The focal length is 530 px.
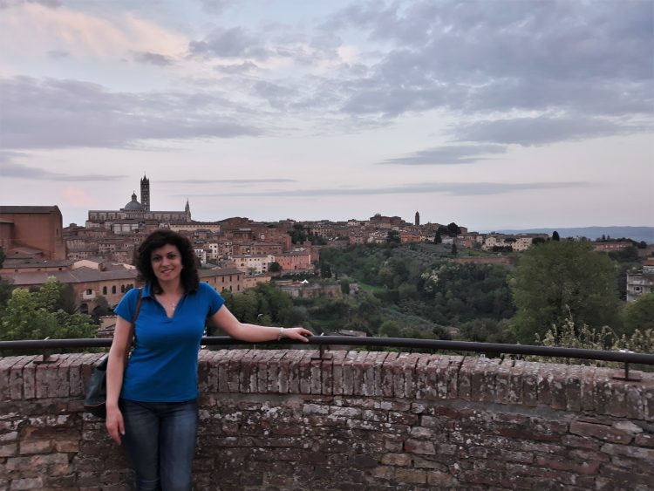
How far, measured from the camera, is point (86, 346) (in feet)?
9.58

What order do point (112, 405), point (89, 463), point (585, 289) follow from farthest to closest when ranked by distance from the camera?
point (585, 289), point (89, 463), point (112, 405)

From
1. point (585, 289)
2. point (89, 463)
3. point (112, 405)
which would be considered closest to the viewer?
point (112, 405)

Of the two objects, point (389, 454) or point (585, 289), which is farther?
point (585, 289)

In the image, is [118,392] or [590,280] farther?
[590,280]

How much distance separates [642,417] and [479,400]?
2.55 feet

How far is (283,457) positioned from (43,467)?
4.43 feet

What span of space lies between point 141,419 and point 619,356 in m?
2.37

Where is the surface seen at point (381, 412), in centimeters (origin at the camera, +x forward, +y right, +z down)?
(294, 30, 93)

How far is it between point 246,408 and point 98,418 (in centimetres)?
81

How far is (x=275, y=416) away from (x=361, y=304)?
5411cm

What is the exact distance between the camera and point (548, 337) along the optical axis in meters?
7.72

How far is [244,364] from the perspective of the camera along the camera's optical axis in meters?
3.02

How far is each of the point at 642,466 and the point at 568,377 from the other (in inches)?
20.9

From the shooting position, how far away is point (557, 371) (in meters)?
2.82

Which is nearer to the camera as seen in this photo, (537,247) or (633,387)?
(633,387)

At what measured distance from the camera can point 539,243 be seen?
2342cm

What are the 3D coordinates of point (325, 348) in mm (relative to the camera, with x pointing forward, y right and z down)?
(3080, -8, 599)

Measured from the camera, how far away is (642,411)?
262cm

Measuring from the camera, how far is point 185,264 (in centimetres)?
273

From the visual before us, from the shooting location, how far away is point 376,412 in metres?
2.95

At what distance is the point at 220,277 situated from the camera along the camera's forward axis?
65.8 meters

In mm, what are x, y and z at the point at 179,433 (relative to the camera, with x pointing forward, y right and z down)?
(2592, -724, 923)
